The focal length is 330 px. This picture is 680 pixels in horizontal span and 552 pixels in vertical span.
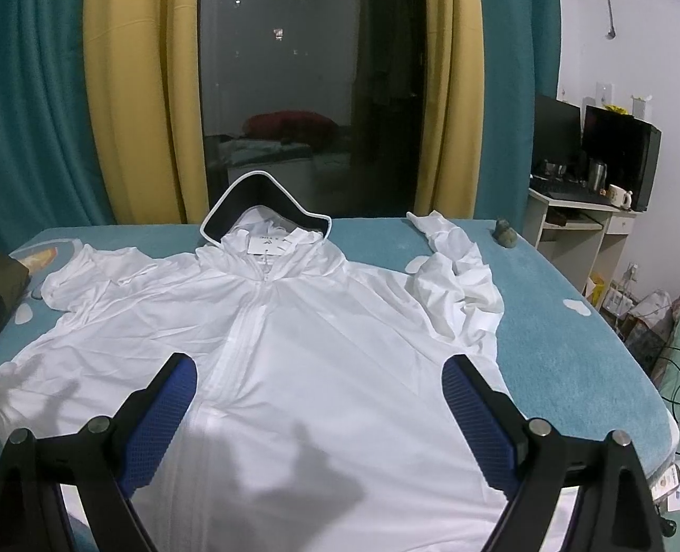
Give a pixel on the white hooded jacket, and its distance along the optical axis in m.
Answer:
(323, 353), 0.331 m

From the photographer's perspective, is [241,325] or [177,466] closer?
[177,466]

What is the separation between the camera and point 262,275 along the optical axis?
45.9 cm

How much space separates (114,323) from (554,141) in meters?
1.648

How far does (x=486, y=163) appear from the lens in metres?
0.939

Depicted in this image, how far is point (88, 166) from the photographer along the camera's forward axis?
581mm

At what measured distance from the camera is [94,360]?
29.2 centimetres

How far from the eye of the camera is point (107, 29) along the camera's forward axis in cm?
40.4

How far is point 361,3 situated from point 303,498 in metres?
1.419

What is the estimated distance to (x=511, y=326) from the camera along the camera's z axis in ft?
1.221

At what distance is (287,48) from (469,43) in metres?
0.614

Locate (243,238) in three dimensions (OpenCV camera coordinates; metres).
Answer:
(-0.165, -0.064, 0.539)

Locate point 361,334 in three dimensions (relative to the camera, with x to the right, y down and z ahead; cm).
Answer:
(2.4, 6.4, 35.4)

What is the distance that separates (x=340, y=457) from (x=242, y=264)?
1.088 ft

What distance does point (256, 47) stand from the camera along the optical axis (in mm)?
858

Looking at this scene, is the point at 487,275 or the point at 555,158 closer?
the point at 487,275

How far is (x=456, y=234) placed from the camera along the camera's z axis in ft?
1.861

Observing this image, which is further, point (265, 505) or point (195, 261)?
point (195, 261)
